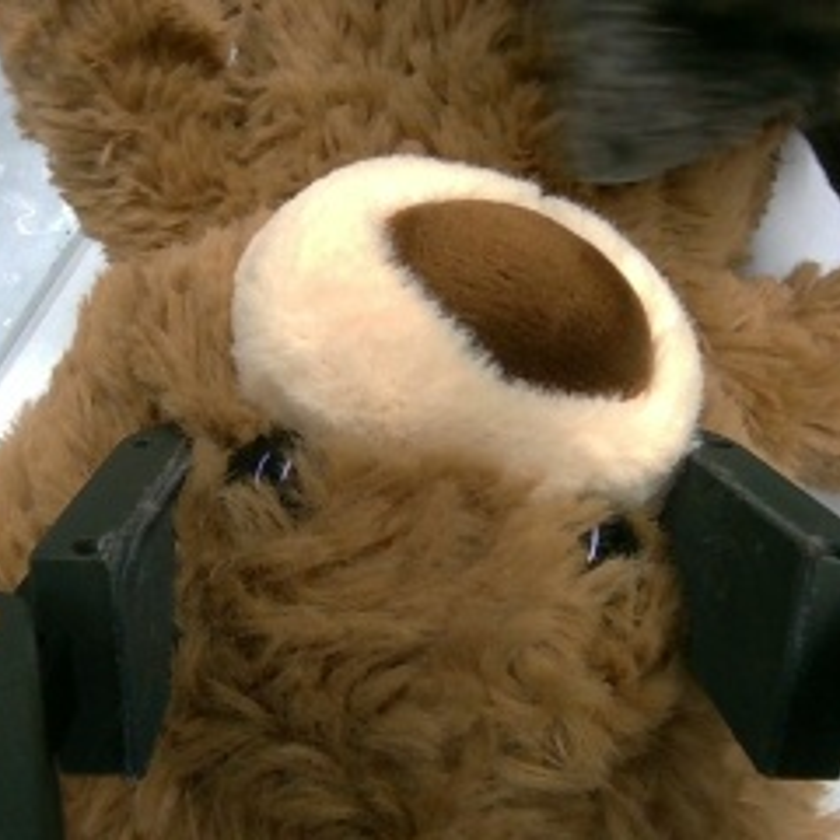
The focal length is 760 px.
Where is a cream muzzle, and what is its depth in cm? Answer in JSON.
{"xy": [463, 323], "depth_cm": 8.3}
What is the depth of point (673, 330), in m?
0.088
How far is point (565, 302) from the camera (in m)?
0.085
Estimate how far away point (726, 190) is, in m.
0.147
